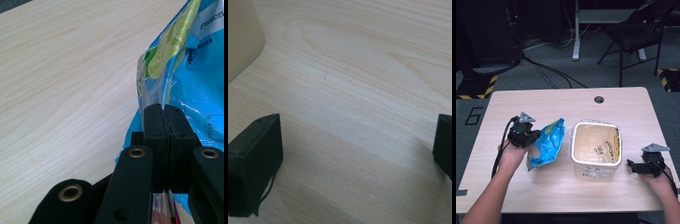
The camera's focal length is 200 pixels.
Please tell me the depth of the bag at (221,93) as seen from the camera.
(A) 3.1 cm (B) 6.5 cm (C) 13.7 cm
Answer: C
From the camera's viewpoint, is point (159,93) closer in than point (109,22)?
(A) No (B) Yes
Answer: B
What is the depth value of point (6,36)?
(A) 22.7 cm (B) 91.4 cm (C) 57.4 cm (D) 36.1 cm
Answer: D
